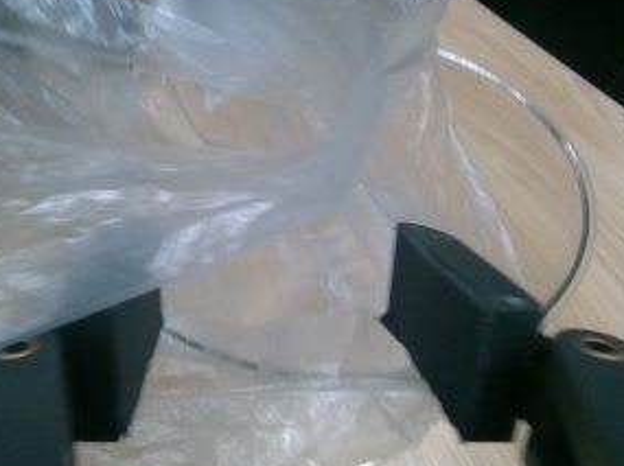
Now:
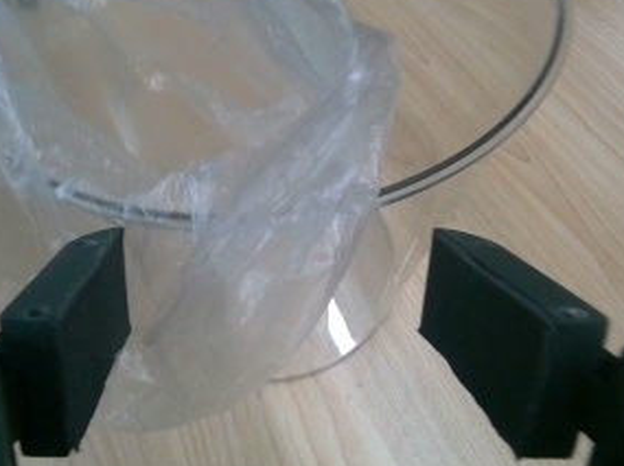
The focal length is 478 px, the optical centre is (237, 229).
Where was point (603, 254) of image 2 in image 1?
hidden
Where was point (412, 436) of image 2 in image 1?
out of view
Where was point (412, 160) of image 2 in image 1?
hidden
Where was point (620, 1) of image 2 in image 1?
out of view
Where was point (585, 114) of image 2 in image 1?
[602, 251]
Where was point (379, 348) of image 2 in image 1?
[401, 465]
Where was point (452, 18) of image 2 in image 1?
[478, 145]
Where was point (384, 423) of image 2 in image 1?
out of view
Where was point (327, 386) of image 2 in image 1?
out of view
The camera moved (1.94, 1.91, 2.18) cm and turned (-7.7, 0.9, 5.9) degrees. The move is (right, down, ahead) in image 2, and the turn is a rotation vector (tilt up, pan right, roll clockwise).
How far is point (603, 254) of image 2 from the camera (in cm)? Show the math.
Match in image 1: hidden, so can't triangulate
Depth ≈ 24.6 cm
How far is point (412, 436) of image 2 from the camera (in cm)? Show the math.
Match in image 1: out of view, so can't triangulate
Depth ≈ 20.9 cm
